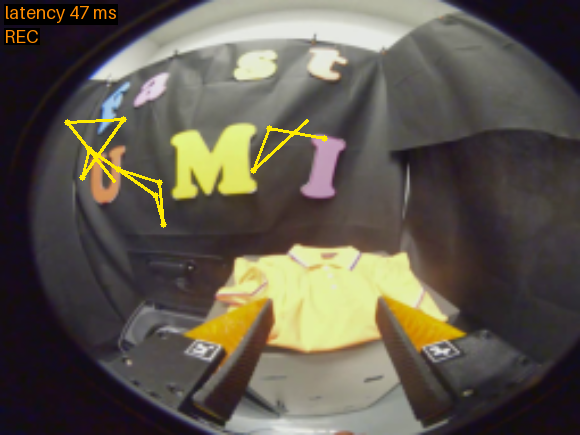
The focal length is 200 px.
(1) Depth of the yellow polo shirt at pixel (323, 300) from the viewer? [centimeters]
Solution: 25.9 centimeters
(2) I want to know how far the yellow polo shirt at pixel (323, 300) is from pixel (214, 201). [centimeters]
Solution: 63.1 centimeters
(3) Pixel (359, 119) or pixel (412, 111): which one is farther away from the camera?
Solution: pixel (359, 119)
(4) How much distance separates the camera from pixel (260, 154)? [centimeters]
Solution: 71.6 centimeters
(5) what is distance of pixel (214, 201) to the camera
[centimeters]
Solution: 74.6 centimeters
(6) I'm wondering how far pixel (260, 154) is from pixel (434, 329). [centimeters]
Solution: 75.7 centimeters
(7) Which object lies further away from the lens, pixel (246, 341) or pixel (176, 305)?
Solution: pixel (176, 305)
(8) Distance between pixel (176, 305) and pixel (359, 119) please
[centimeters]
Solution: 102.8 centimeters
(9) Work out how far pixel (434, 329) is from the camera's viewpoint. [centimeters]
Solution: 6.7 centimeters
